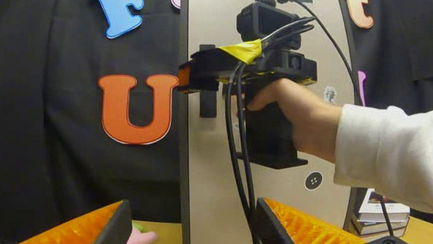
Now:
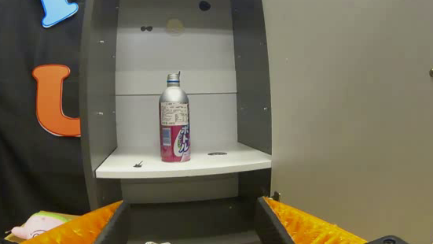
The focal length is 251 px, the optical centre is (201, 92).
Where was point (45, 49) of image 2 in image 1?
[110, 59]
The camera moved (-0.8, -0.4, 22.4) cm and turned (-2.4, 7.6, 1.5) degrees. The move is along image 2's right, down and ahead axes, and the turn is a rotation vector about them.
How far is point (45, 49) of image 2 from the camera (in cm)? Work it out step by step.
Match in image 1: (110, 59)
Lens distortion: too large to triangulate
Estimated depth ≈ 80.1 cm
